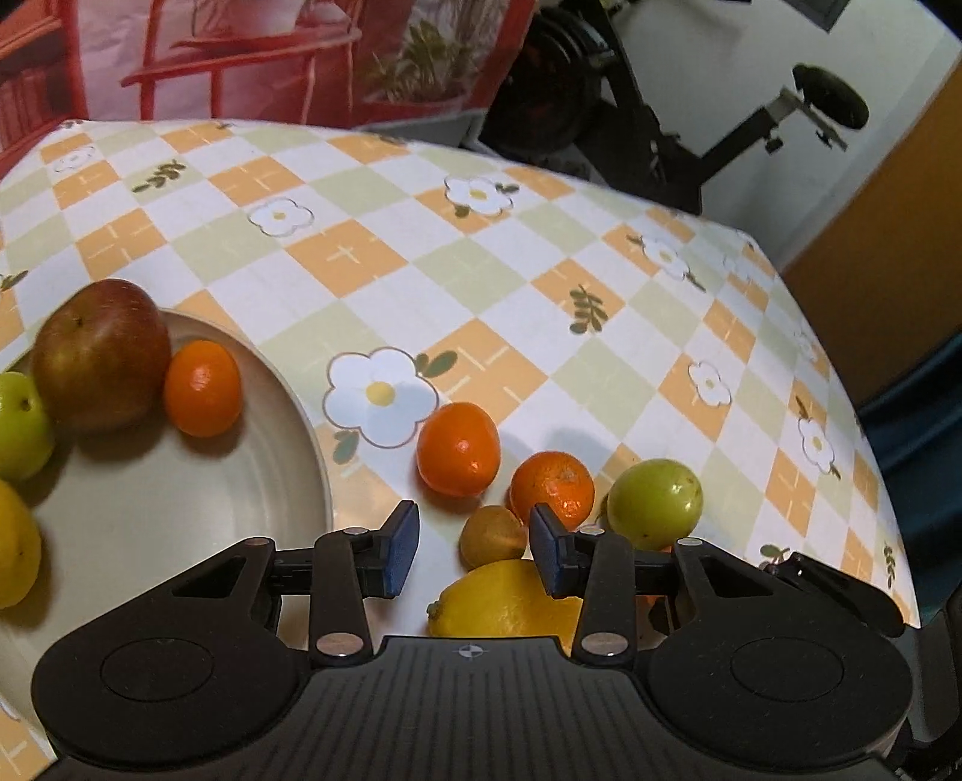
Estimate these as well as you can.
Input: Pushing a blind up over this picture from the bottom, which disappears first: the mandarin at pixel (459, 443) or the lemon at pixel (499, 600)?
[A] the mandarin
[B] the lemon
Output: B
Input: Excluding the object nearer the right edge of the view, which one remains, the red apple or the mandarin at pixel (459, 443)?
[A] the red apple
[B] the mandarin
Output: A
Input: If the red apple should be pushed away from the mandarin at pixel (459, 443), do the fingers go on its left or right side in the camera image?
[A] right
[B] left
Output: A
